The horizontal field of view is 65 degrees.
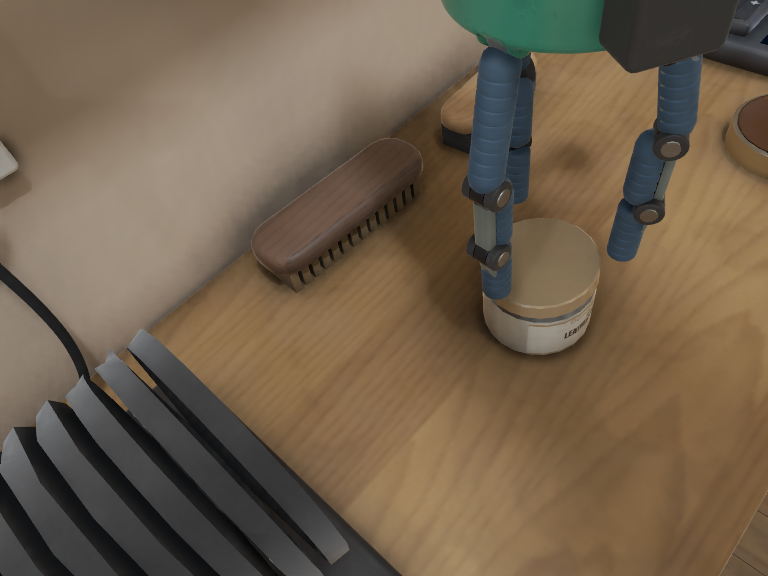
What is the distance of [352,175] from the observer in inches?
17.93

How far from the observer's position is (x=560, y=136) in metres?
0.504

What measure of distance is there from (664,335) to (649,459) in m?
0.084

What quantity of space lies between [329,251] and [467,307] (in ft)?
0.363

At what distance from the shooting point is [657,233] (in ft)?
1.403

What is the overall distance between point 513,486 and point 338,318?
0.529 feet

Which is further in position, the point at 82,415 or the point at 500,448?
the point at 500,448

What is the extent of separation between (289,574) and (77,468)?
7.2 centimetres

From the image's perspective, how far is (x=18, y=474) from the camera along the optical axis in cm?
17.6

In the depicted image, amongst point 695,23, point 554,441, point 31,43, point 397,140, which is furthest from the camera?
point 397,140

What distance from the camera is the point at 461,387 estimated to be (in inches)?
14.78

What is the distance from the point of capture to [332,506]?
0.341 m

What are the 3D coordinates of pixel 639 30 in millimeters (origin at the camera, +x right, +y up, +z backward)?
(72, 72, -170)

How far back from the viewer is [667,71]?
9.50 inches

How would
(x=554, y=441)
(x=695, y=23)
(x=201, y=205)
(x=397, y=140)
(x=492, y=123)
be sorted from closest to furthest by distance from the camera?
(x=695, y=23), (x=492, y=123), (x=554, y=441), (x=201, y=205), (x=397, y=140)

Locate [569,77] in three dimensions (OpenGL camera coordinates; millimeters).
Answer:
(169, 192, -551)

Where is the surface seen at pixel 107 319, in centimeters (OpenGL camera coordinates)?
(-18.7, -2.1, -40.9)

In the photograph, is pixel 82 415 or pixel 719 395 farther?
pixel 719 395

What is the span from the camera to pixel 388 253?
0.451m

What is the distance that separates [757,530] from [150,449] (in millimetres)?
1216

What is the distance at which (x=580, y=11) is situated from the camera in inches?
7.42

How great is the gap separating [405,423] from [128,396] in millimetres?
205

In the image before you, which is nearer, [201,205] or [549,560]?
[549,560]
